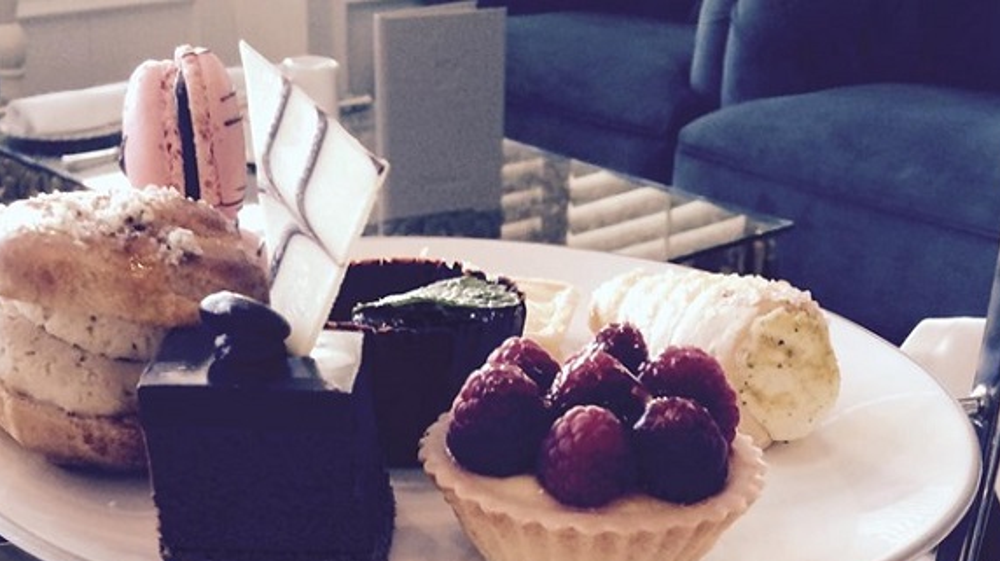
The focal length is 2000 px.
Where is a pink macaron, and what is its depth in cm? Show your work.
Pixel: (186, 130)
Edge pixels: (161, 62), (229, 215)
Size in pixels = √((229 - 161)² + (215 - 62)²) = 167 px
Real size ≈ 3.3 cm
Distance from the camera = focal length · real size / size in pixels = 2000 · 3.3 / 167 = 39.5 cm
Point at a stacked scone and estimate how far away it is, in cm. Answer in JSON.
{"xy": [86, 310], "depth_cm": 33.7}
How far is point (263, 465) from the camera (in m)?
0.314
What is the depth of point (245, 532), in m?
0.317
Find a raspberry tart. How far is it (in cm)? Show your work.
Pixel: (595, 465)
Edge pixels: (423, 462), (763, 472)
Size in pixels = √((763 - 423)² + (472 - 462)²) = 340 px
Real size ≈ 5.5 cm
Distance from the camera = focal length · real size / size in pixels = 2000 · 5.5 / 340 = 32.4 cm
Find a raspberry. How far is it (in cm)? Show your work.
Pixel: (497, 422)
Edge pixels: (486, 474), (507, 366)
Size in pixels = √((507 - 486)² + (474 - 366)²) = 110 px
Real size ≈ 1.8 cm
Distance from the camera = focal length · real size / size in pixels = 2000 · 1.8 / 110 = 32.7 cm
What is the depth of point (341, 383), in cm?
30.9
